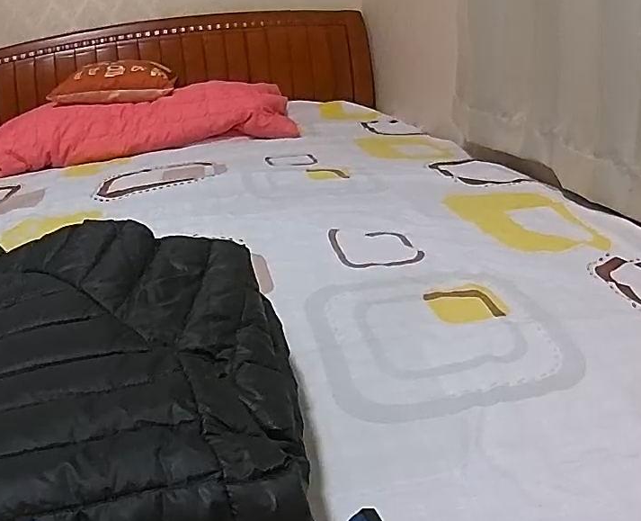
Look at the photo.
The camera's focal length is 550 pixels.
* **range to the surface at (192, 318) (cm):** 33.4
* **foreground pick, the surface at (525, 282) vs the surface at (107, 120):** surface at (525, 282)
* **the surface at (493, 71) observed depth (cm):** 107.3
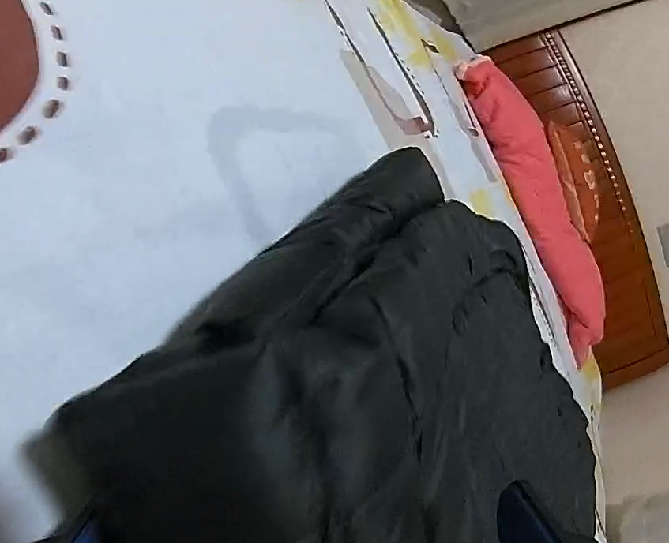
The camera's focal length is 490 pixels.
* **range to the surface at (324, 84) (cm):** 31.8
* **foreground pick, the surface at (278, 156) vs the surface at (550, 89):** surface at (278, 156)
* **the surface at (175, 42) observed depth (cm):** 19.0
